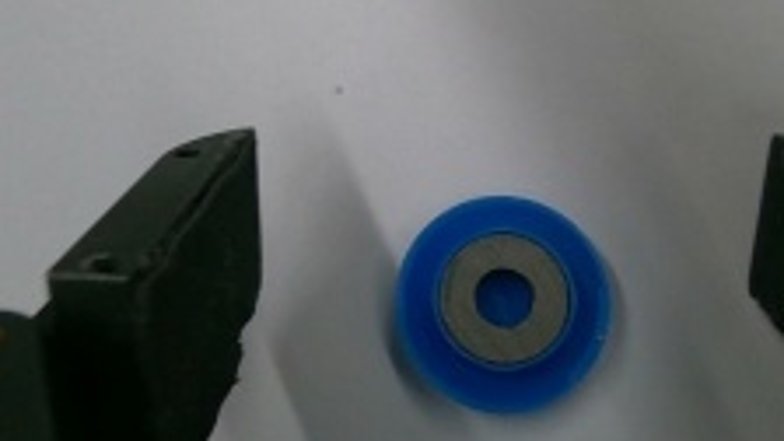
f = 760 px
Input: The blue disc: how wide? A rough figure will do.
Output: approximately 1 in
